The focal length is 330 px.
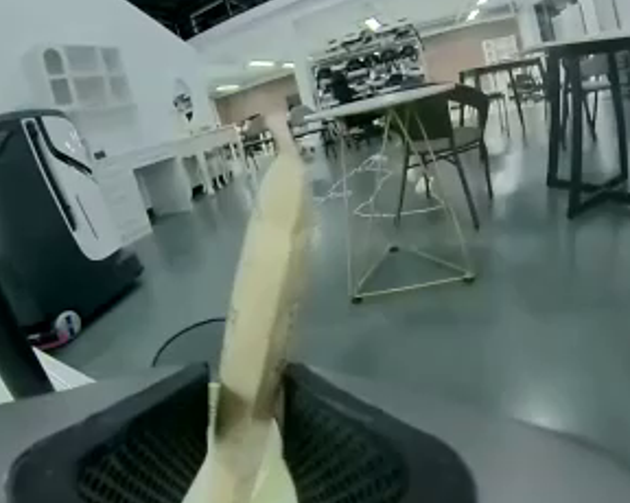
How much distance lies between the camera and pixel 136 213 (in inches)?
99.09

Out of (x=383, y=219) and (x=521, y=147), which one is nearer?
(x=383, y=219)

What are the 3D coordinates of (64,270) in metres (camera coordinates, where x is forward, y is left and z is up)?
(1.238, 1.120, -0.118)

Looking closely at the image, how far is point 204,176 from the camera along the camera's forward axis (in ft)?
12.313

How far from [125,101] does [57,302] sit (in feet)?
8.144

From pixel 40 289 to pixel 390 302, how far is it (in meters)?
1.440

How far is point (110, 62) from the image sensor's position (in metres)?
2.547

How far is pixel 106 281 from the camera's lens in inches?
57.23

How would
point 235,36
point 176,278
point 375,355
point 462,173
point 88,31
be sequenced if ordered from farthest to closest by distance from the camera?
point 235,36
point 88,31
point 176,278
point 462,173
point 375,355

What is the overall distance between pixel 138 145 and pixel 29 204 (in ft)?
7.193

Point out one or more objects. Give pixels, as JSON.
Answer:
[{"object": "toothbrush", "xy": [263, 272]}]

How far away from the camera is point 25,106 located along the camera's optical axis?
1896 millimetres

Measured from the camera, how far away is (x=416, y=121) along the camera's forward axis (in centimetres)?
145.6

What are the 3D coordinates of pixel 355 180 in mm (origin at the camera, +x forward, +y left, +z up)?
(2838, -360, 607)

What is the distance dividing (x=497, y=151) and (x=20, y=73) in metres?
4.211

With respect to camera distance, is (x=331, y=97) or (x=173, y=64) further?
(x=331, y=97)

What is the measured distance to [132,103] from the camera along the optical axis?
9.277 ft

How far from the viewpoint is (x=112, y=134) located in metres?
2.655
